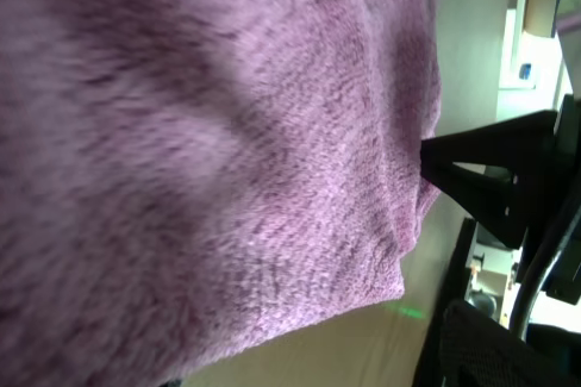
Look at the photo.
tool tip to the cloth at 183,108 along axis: 0.6in
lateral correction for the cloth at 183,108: left
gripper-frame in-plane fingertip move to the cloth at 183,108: left by 1.1in / up by 1.9in
